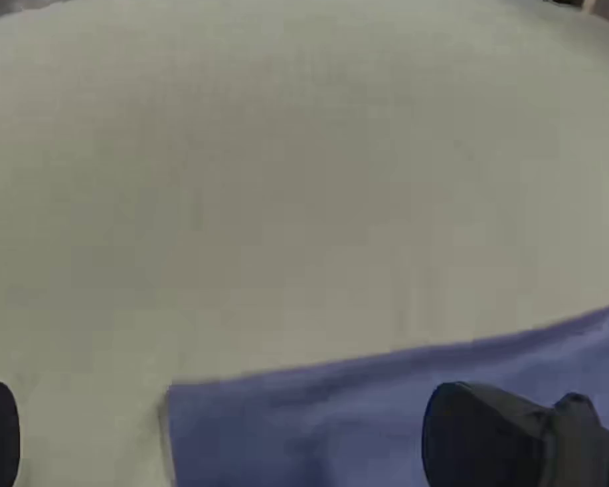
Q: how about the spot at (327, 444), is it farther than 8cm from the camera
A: Yes
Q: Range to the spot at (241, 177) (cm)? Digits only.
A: 26.0
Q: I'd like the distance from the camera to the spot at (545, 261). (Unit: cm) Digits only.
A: 23.4
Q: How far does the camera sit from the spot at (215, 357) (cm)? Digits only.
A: 17.9
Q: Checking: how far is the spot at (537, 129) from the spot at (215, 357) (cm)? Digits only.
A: 36.6
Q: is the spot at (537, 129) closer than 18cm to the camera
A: No
